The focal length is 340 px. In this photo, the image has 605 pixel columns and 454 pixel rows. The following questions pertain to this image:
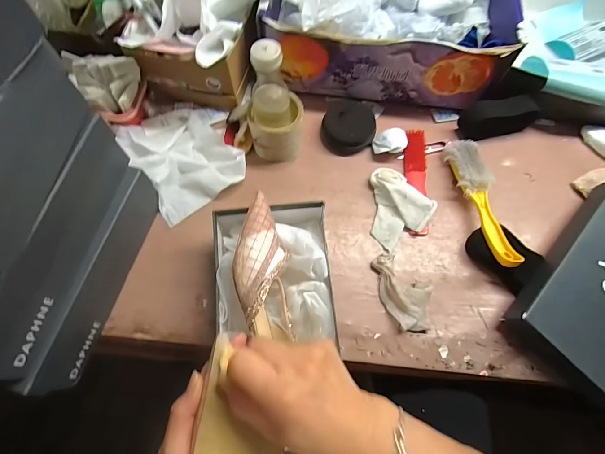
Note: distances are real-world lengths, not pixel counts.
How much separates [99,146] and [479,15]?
657 mm

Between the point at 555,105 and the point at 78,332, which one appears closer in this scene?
the point at 78,332

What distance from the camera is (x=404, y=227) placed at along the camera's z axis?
0.54 metres

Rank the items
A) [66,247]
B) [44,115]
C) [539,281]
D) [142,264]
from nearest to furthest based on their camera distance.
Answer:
[44,115], [66,247], [539,281], [142,264]

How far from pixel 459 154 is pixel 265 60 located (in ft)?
1.12

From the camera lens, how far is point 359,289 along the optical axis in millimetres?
508

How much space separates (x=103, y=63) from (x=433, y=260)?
0.61 meters

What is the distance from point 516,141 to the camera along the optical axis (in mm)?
610

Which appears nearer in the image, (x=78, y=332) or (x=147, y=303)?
(x=78, y=332)

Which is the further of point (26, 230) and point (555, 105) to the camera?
point (555, 105)

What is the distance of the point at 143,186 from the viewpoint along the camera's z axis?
1.613ft

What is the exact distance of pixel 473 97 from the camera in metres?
0.61

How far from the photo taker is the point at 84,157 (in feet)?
1.30

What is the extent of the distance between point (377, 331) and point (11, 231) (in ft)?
1.44

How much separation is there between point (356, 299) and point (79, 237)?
0.38 metres

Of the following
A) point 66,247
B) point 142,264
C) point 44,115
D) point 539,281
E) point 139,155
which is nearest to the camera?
point 44,115

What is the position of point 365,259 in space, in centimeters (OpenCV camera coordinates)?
(9.8, 5.1, 52.7)

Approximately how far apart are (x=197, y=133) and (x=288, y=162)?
0.532 ft

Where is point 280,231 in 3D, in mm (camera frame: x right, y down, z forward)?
(-31, 6, 474)

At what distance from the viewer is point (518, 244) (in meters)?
0.50

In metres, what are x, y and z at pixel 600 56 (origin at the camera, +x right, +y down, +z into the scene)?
(0.587, -0.336, 0.667)

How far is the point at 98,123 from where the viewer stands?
0.41 m

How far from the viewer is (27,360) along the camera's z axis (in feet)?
1.22
